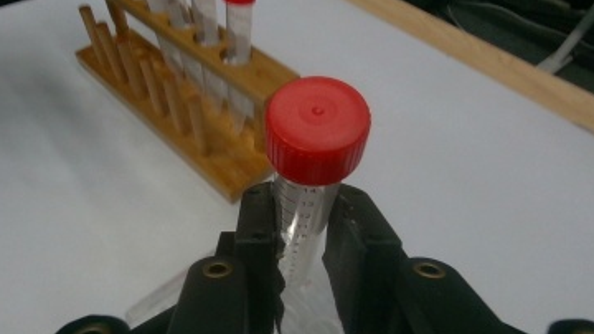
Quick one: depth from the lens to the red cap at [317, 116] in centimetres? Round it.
Roughly 6 centimeters.
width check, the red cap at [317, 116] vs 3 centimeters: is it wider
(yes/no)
No
